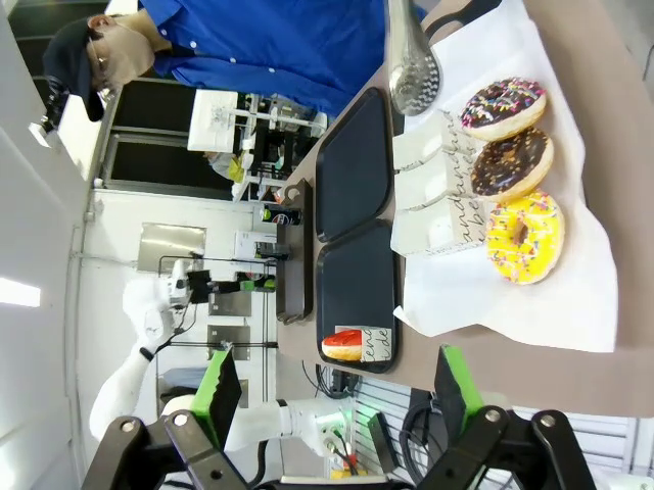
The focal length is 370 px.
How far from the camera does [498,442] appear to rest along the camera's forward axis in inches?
3.18

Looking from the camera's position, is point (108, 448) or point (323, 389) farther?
point (323, 389)

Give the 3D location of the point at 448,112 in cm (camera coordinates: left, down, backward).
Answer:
(-15.3, -17.7, -42.9)

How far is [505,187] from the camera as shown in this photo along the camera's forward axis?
1.009 feet

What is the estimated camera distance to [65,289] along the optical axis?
10.632ft

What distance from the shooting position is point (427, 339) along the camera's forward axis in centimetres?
50.4

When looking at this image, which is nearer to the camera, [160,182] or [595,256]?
[595,256]

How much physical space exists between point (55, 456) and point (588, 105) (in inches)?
170.83

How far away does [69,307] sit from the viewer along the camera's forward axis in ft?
10.87

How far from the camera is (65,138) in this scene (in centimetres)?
314.2

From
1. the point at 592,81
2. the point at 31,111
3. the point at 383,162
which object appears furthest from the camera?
the point at 31,111

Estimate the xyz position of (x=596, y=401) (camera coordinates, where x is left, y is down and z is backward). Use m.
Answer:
(-0.246, 0.137, -0.255)

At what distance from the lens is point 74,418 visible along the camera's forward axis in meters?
3.12

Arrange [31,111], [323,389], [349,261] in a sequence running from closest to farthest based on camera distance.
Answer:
[349,261], [323,389], [31,111]

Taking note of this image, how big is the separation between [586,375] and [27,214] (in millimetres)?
3561

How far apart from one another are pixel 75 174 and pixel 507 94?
4216 millimetres

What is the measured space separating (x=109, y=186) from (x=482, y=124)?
15.097ft

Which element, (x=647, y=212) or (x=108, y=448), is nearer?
(x=108, y=448)

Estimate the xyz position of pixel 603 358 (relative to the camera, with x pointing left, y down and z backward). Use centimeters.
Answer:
(-24.9, 9.6, -25.8)

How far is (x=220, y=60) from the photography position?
71.2 centimetres

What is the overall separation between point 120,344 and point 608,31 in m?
4.48

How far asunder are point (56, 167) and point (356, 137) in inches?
136.64

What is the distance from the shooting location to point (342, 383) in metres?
1.00
